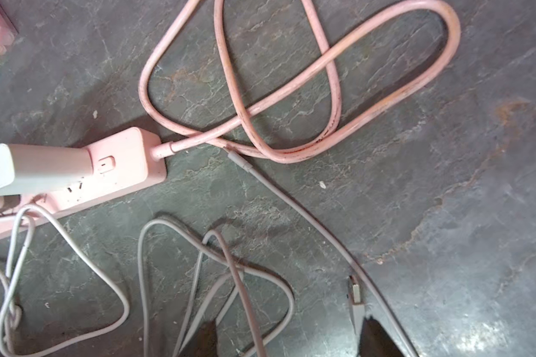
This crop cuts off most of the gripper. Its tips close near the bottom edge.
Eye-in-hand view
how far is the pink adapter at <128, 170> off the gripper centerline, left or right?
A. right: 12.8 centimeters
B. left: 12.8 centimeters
B. left: 12.8 centimeters
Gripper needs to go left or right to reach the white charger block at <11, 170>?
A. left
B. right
A. left
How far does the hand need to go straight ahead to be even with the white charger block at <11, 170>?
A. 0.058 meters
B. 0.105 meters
B. 0.105 meters
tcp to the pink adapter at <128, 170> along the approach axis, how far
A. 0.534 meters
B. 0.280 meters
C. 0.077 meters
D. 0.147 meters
D. 0.147 meters
